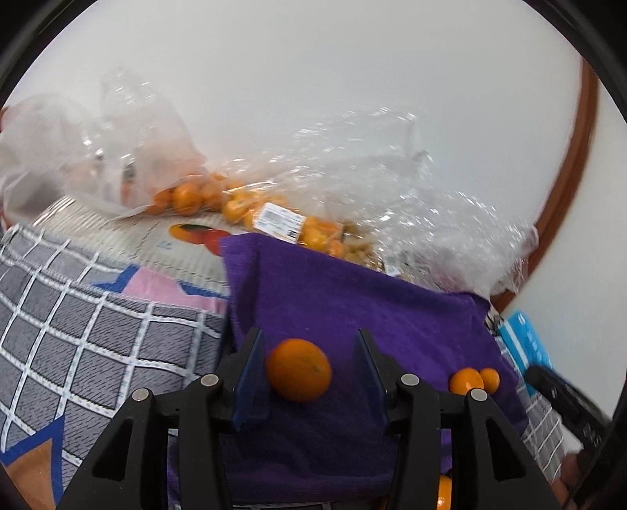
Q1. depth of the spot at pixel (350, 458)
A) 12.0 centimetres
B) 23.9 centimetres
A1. A) 12.0 centimetres

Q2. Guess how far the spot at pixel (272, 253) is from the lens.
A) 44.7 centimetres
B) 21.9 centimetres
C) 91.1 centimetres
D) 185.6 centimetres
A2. B) 21.9 centimetres

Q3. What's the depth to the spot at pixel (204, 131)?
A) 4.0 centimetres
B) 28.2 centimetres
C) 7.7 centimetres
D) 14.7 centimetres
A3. B) 28.2 centimetres

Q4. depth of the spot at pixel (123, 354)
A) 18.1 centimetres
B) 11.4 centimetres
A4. B) 11.4 centimetres

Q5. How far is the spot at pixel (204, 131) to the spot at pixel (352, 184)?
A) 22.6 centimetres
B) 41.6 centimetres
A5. A) 22.6 centimetres

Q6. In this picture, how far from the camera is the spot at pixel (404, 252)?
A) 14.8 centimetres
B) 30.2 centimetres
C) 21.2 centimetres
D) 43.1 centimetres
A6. B) 30.2 centimetres

